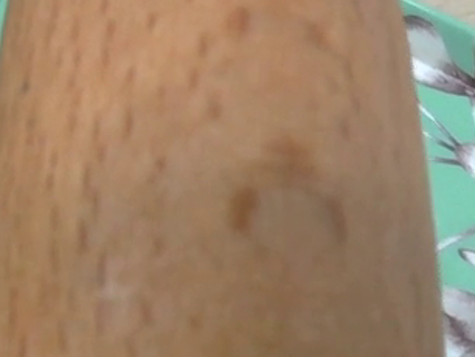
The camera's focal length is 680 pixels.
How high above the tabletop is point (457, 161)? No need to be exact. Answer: 0 inches.
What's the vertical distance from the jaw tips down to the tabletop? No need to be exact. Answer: 3 inches.
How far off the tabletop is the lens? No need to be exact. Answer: 9 inches.
